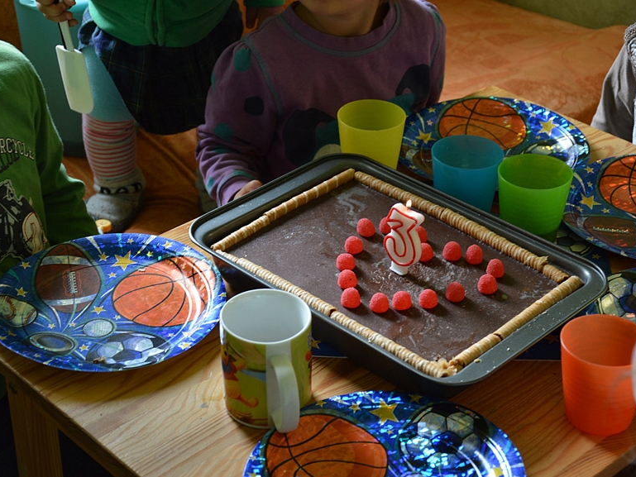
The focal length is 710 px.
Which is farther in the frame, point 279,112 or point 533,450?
point 279,112

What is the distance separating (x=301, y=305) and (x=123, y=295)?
26 cm

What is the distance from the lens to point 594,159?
3.62 ft

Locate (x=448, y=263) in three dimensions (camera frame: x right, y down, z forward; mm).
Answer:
(153, 29, 828)

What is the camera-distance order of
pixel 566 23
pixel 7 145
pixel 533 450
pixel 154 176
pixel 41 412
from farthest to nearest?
pixel 566 23
pixel 154 176
pixel 7 145
pixel 41 412
pixel 533 450

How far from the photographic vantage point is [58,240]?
113 cm

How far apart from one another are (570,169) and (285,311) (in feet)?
1.50

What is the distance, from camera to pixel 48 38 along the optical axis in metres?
1.83

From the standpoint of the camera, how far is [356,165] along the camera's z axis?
98 centimetres

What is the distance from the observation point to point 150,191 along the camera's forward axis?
1.88m

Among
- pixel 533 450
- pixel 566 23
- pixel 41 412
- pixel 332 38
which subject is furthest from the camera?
pixel 566 23

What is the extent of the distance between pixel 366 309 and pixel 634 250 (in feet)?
1.23

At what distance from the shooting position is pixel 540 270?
0.80 metres

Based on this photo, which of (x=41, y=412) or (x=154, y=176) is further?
(x=154, y=176)

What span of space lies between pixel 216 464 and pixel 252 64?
0.70 metres

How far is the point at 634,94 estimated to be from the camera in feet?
5.02

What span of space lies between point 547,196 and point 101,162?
120 cm

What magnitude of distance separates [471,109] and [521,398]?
2.10 feet

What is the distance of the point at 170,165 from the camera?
6.45 feet

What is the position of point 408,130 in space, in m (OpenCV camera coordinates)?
(0.15, -0.18, 1.17)

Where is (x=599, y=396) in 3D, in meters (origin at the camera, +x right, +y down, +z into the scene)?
(0.25, 0.14, 0.63)

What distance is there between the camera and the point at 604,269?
0.88 meters

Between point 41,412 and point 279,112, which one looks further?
point 279,112
